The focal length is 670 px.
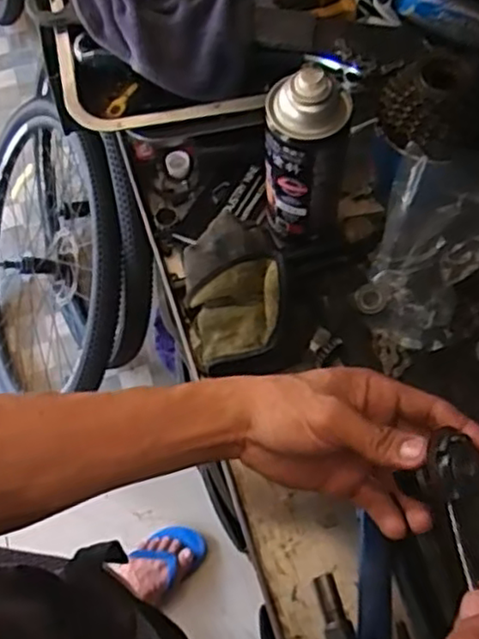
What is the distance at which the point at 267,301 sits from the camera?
1.755 feet

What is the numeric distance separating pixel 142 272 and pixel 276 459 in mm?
772

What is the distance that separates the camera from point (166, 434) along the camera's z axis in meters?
0.416

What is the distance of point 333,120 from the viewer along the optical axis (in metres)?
0.479

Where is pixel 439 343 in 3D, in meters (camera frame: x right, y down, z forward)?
(0.165, 0.019, 0.553)

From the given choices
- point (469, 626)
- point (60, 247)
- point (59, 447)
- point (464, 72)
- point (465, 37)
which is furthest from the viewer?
point (60, 247)

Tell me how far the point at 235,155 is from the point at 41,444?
351 mm

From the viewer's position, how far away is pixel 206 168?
2.132 ft

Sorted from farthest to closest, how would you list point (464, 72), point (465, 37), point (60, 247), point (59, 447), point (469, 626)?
point (60, 247) → point (465, 37) → point (464, 72) → point (59, 447) → point (469, 626)

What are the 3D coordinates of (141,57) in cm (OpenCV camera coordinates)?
(-8.3, -22.2, 56.7)

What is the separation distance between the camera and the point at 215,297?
0.547 metres

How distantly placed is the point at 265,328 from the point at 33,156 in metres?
1.020

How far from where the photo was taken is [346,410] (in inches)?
15.70

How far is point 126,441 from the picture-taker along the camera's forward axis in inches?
16.20

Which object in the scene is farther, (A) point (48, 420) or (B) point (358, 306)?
(B) point (358, 306)

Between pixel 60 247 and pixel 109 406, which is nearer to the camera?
pixel 109 406

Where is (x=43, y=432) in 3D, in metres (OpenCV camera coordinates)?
(-0.115, 0.066, 0.399)

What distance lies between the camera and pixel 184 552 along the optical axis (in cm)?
130.7

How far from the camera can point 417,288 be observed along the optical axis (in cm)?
55.9

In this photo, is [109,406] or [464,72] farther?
[464,72]

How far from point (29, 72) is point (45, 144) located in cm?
61.6

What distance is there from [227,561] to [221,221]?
2.905 ft

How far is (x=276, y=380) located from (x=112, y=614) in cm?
20.5
